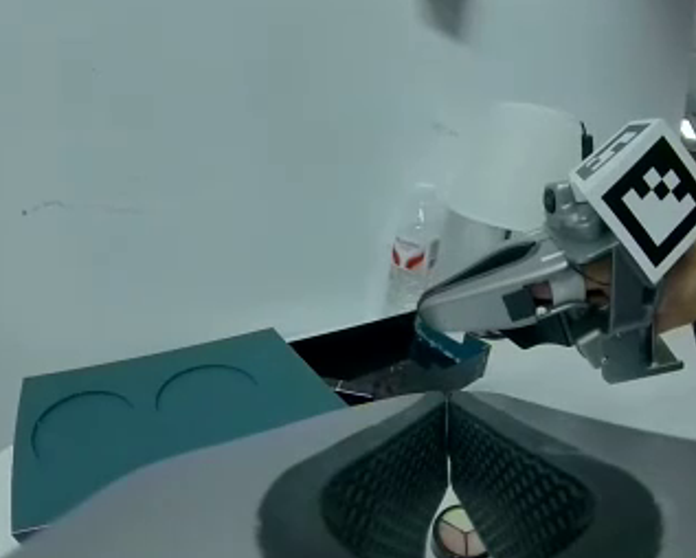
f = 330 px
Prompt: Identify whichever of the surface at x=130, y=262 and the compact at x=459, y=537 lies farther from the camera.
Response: the surface at x=130, y=262

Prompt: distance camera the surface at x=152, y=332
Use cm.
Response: around 38.7 cm

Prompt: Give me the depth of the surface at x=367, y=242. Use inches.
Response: around 18.6 in

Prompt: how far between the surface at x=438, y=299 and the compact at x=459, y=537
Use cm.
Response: around 17.4 cm

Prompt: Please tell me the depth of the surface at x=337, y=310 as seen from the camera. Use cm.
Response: around 49.7 cm

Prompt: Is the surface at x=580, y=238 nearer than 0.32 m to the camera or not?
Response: yes

